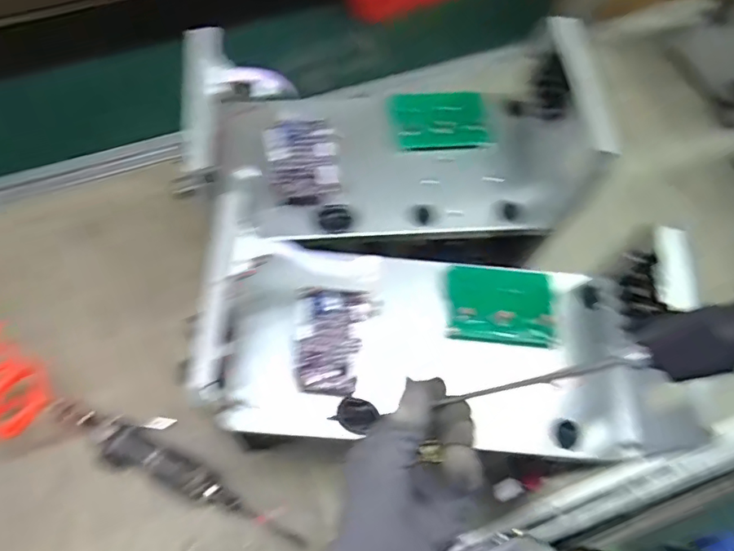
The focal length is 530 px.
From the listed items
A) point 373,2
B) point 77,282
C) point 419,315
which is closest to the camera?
point 419,315

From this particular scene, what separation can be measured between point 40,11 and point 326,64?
0.511 m

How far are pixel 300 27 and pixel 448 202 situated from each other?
1.767ft

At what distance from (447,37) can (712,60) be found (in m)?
0.406

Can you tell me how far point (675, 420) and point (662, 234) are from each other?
149 millimetres

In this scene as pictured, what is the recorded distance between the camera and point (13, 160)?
0.997m

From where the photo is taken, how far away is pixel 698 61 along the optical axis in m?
0.920

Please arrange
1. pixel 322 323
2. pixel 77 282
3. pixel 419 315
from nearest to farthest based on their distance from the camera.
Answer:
pixel 322 323 → pixel 419 315 → pixel 77 282

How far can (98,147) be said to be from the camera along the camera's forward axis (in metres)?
1.076

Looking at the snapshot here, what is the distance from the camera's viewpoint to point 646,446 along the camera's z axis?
18.55 inches

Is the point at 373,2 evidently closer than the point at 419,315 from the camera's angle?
No

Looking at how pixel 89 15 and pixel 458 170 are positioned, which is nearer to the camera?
pixel 458 170

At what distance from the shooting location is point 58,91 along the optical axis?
1003 mm

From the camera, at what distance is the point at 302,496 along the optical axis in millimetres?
588

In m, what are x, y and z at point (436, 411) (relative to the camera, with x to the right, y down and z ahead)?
(0.043, 0.085, 0.336)

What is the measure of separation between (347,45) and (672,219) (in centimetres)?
59.0

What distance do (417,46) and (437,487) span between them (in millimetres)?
780

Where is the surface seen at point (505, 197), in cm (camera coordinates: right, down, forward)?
(14.3, -8.0, 58.2)

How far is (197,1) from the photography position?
0.969m

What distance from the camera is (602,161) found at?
49.7 centimetres

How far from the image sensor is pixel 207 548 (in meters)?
0.552

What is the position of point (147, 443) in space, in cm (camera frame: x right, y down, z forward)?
(-24.6, 18.8, 56.6)

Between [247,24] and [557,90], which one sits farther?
[247,24]
